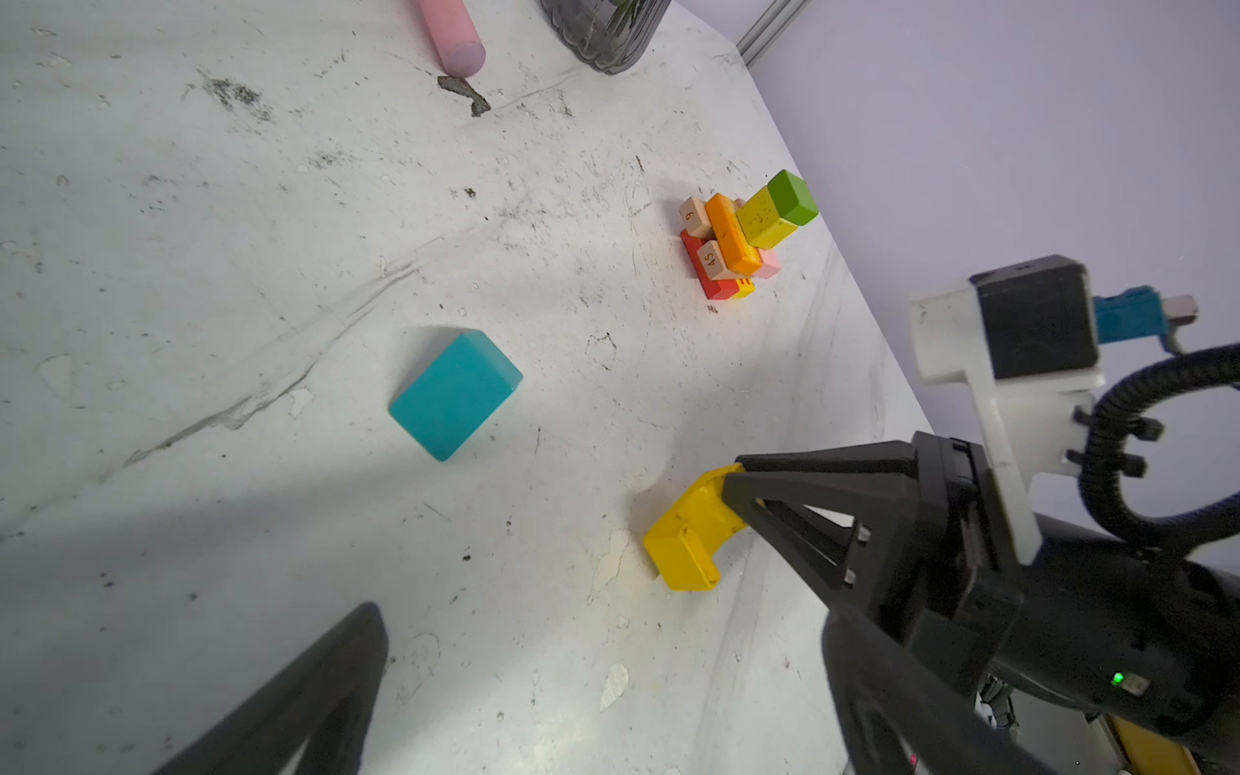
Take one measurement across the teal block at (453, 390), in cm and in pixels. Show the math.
Physical span ≈ 2.9 cm
Edge pixels: (429, 366), (484, 421)
Span in pixels = √((484 − 429)² + (421 − 366)²) = 78 px
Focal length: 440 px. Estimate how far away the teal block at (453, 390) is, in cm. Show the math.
Distance = focal length × physical span / span in pixels = 440 × 2.9 / 78 = 16.4 cm
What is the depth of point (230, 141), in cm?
17.1
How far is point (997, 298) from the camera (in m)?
0.137
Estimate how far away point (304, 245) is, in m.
0.174
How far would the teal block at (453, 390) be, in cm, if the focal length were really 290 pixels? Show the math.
Distance = focal length × physical span / span in pixels = 290 × 2.9 / 78 = 10.8 cm
